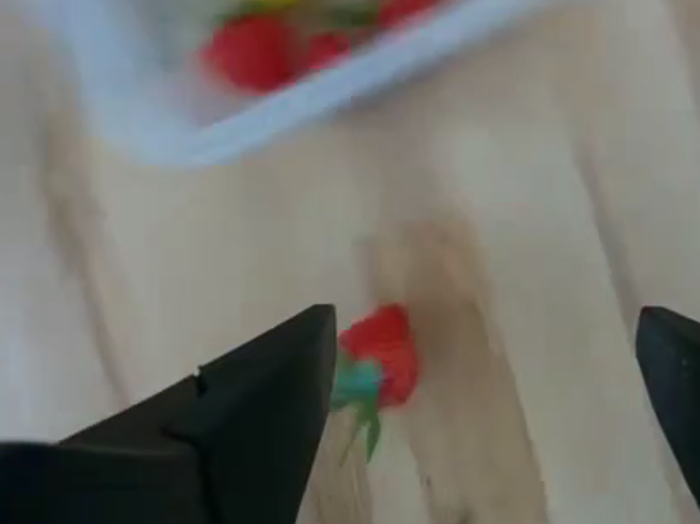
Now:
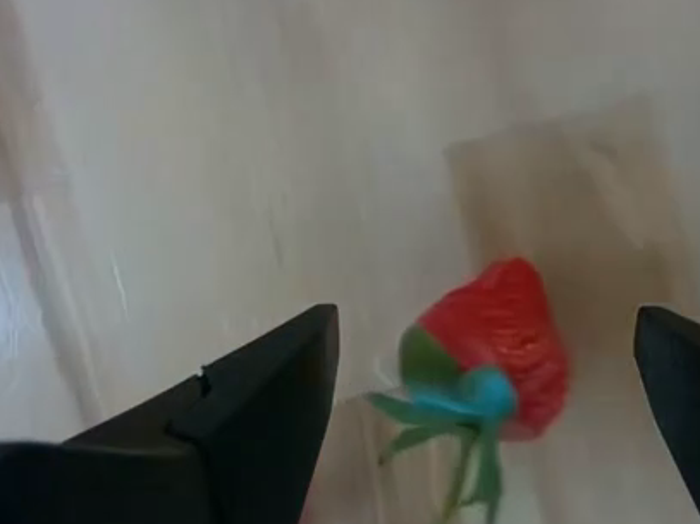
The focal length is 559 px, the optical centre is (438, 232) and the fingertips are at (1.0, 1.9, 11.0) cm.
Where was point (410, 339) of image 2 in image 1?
[340, 347]
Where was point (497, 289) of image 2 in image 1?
[381, 320]
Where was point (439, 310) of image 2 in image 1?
[344, 332]
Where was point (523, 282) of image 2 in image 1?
[395, 316]
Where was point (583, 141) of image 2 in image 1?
[430, 233]
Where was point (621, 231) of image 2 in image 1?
[454, 286]
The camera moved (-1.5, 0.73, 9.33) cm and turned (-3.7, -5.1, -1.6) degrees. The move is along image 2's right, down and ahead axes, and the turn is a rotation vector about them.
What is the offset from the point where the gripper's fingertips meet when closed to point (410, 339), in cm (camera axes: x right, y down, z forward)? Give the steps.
Match in image 1: (340, 347)
Lens distortion: small
With the camera's turn undone = (340, 347) rotated by (3.7, 5.1, 1.6) degrees = (389, 307)
Disparity in y = 307 - 339 = -32 px
Pixels from centre = 307 - 232 = 75 px
Depth = (focal length · move down - pixels from centre · move ahead) / disparity = (559 · 0.73 - 75 · 9.33) / (-32) = (408.07 - 699.75) / (-32) = -291.68 / (-32) = 9.1 cm
Right of the camera = (x - centre x) · depth / focal length = (410 - 438) · 9.1 / 559 = -0.5 cm
Down from the camera = (y - centre y) · depth / focal length = (339 - 232) · 9.1 / 559 = 1.7 cm
From the fingertips = (right, down, depth) - fingertips = (-0.5, 1.7, 9.1) - (1.0, 1.9, 11.0) = (-1.5, -0.2, -1.9) cm
Between the fingers? yes
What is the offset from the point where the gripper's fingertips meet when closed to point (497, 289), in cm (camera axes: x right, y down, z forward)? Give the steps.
Match in image 1: (381, 320)
Lens distortion: small
With the camera's turn undone = (381, 320) rotated by (3.7, 5.1, 1.6) degrees = (429, 282)
Disparity in x = 429 - 497 = -68 px
Pixels from centre = 429 - 438 = -9 px
Depth = (focal length · move right - pixels from centre · move ahead) / disparity = (559 · (-1.5) - (-9) · 9.33) / (-68) = (-838.5 - (-83.97)) / (-68) = -754.53 / (-68) = 11.1 cm
Right of the camera = (x - centre x) · depth / focal length = (497 - 438) · 11.1 / 559 = 1.2 cm
Down from the camera = (y - centre y) · depth / focal length = (289 - 232) · 11.1 / 559 = 1.1 cm
From the fingertips = (right, down, depth) - fingertips = (1.2, 1.1, 11.1) - (1.0, 1.9, 11.0) = (0.2, -0.8, 0.1) cm
Between the fingers? yes
